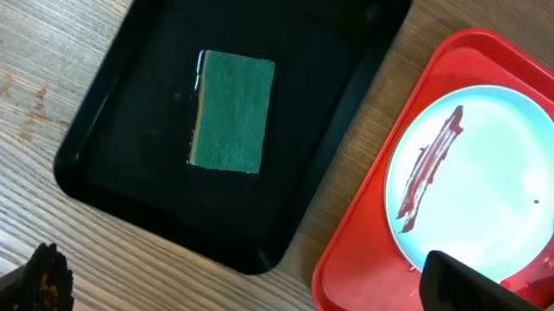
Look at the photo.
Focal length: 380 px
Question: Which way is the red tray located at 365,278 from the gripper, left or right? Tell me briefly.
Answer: Going by the photo, right.

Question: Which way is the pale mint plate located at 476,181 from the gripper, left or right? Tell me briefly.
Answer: Going by the photo, right.

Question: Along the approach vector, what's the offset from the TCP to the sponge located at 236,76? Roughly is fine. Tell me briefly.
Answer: 21 centimeters more.

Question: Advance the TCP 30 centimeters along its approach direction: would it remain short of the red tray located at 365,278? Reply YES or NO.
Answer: NO

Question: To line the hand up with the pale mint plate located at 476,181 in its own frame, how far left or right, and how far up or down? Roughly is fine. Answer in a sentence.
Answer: Go 22 centimeters to the right and 12 centimeters down.

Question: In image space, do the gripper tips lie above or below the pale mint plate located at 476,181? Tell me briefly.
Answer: The gripper tips appear below the pale mint plate located at 476,181 in the photo.

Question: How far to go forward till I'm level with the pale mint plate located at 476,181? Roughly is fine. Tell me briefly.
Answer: 23 centimeters or so.

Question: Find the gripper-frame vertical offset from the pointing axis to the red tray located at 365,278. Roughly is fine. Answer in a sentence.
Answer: For the arm to point straight at the red tray located at 365,278, its up/down shift in the gripper's frame is 20 centimeters down.

